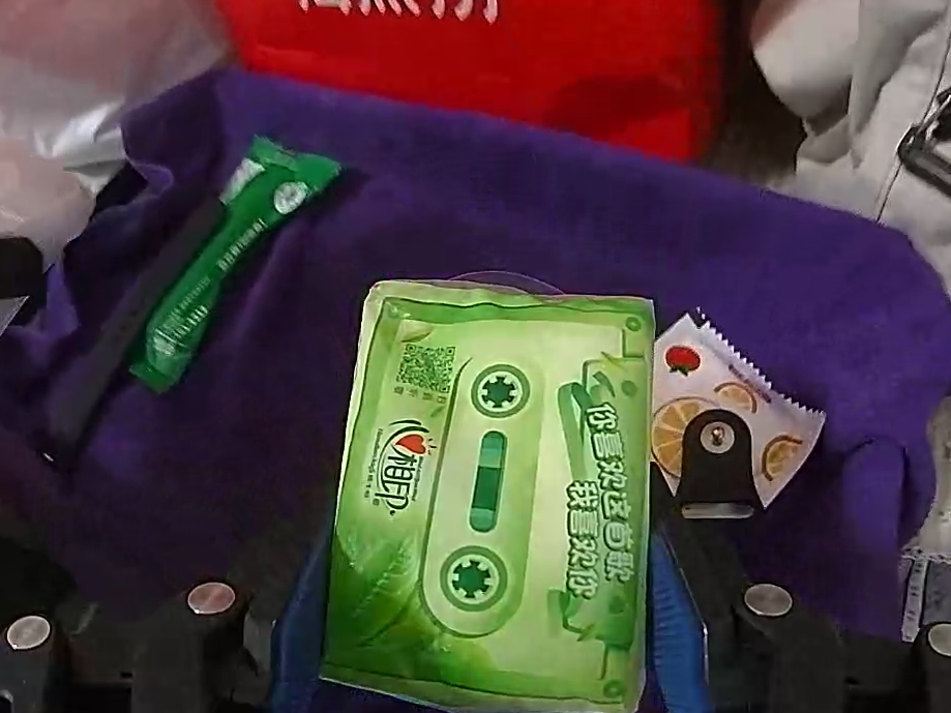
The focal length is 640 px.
Can you estimate how wide the green tissue pack seen at 491,523 actually is?
[1] 11 cm
[2] 5 cm
[2] 5 cm

Compute the depth of the green tissue pack seen at 491,523 in camera coordinates.
[1] 15 cm
[2] 10 cm
[2] 10 cm

